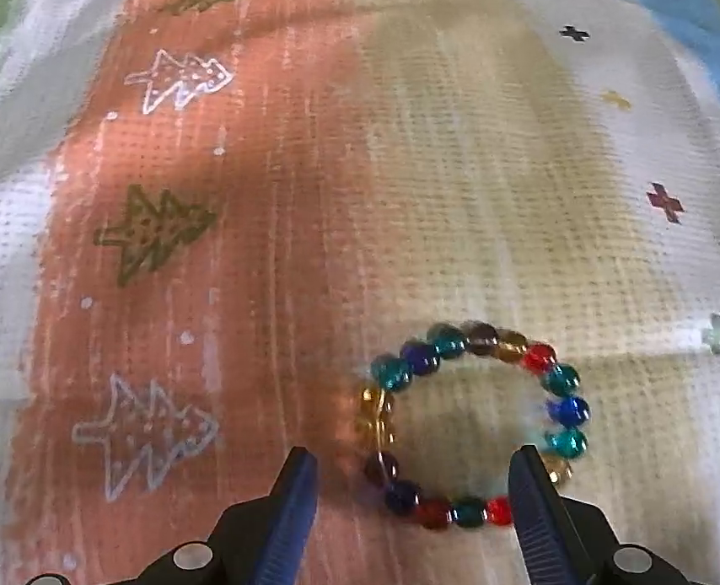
Q1. Find the depth of the spot at (491,513).
A1. ~12.5 cm.

Q2. Please report the distance between the lens and the spot at (167,45).
A2. ~19.6 cm.

Q3. Camera-to-spot at (376,173) range?
A3. ~17.4 cm.

Q4. 10 cm — is the spot at (296,261) closer than that to the camera? (yes/no)
A4. No.

Q5. Estimate depth: the spot at (64,376).
A5. ~13.3 cm.

